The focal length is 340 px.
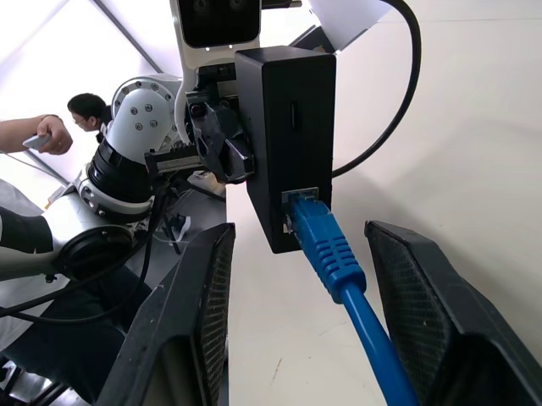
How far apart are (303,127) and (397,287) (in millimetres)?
52

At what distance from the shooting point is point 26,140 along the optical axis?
0.894 meters

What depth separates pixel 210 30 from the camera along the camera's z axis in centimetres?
16.0

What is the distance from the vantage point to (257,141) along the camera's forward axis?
4.30 inches

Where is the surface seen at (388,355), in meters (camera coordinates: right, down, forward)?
(0.023, 0.029, 0.063)

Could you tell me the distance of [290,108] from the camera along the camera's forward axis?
3.80 inches

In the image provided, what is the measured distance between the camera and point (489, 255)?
186 millimetres

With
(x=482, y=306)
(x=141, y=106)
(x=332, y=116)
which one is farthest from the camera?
(x=141, y=106)

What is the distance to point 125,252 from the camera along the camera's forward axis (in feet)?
0.951

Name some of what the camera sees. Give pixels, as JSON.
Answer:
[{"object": "blue Ethernet cable", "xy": [334, 257]}]

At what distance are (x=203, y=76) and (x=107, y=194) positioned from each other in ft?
0.496

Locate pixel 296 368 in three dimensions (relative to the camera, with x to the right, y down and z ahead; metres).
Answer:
(0.019, 0.104, 0.209)

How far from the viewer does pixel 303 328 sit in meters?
0.225

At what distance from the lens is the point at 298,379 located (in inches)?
7.99

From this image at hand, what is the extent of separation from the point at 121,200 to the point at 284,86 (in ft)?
0.723

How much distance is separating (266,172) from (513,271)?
15.1cm

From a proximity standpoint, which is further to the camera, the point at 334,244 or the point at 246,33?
the point at 246,33

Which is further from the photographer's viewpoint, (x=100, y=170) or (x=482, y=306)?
(x=100, y=170)
